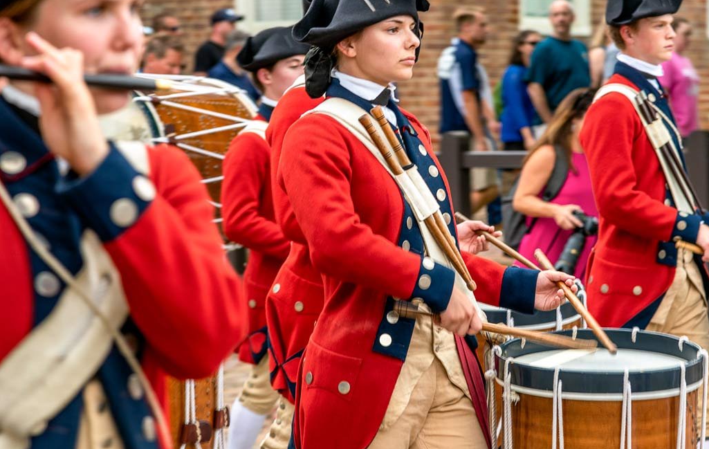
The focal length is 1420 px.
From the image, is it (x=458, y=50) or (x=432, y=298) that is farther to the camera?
(x=458, y=50)

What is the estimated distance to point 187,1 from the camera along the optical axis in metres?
15.2

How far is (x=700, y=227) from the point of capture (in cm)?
502

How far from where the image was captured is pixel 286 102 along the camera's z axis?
508 centimetres

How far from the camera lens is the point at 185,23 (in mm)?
15281

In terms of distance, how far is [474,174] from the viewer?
40.8ft

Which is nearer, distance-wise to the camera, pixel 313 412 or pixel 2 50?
pixel 2 50

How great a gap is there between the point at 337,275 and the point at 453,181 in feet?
21.0

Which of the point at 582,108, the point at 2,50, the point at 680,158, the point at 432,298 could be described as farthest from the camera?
the point at 582,108

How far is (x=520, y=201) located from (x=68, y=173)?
4888 mm

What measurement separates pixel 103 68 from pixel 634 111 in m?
3.27

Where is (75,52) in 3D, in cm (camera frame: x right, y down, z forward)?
(-40, -25, 206)

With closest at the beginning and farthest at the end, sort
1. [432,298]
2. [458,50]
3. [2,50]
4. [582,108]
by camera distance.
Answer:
[2,50], [432,298], [582,108], [458,50]

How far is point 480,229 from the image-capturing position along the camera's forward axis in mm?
4438

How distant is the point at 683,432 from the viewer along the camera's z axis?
12.4 ft

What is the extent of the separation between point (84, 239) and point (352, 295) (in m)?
1.75

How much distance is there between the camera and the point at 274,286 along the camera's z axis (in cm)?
510

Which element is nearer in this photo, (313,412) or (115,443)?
(115,443)

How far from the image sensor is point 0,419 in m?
2.11

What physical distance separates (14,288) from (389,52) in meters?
2.03

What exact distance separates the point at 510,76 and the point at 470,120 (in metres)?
0.53

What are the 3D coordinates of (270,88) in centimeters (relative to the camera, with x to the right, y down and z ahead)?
(-36, -59, 618)

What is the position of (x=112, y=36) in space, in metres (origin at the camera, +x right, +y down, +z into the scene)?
(-0.36, -0.28, 2.15)
